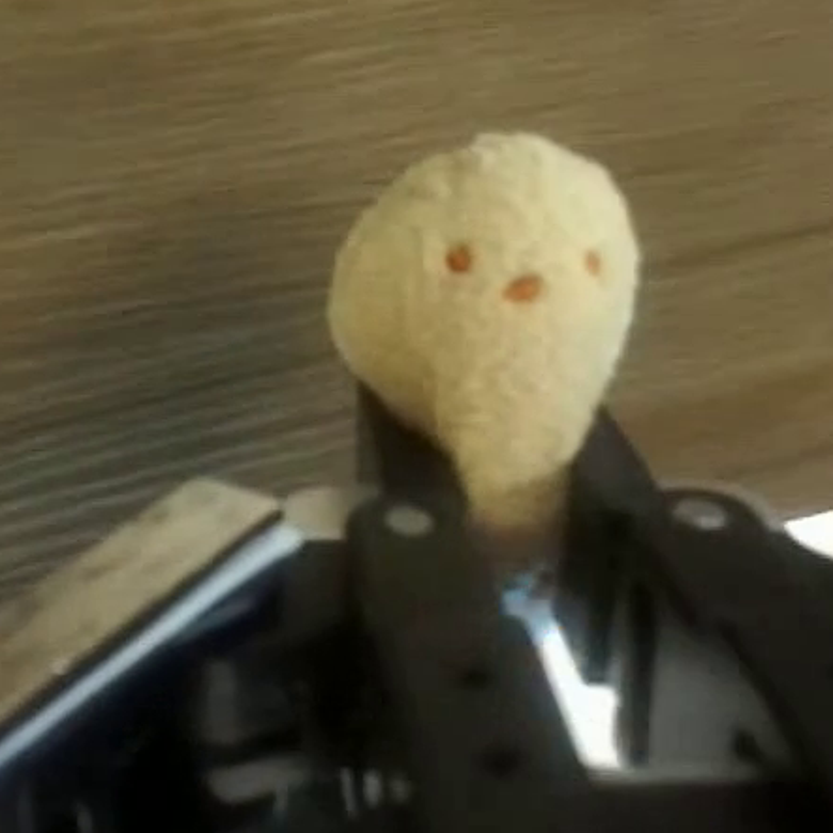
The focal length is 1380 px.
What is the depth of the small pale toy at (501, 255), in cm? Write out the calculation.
Physical span ≈ 3.4 cm
Edge pixels: (425, 434), (550, 142)
Span in the image = √((550 - 425)² + (434 - 142)²) = 318 px
Distance from the camera = focal length × physical span / span in the image = 1380 × 3.4 / 318 = 14.8 cm
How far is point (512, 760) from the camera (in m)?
0.088
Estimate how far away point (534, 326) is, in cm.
14.2
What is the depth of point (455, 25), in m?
0.210
